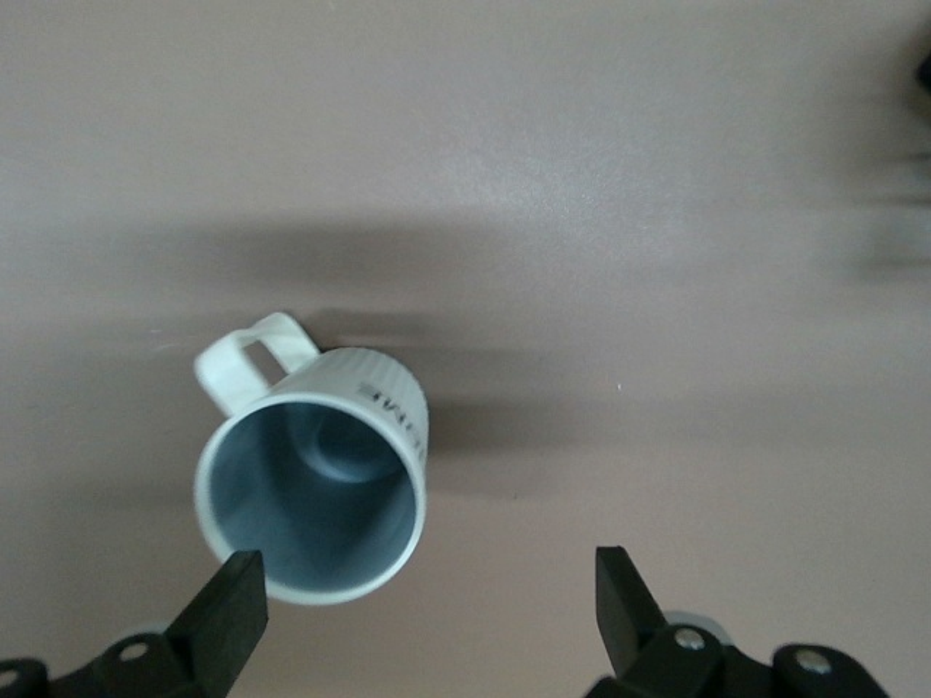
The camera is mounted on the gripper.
1. Am I, at my fingertips, closer than 7 cm to the cup?
no
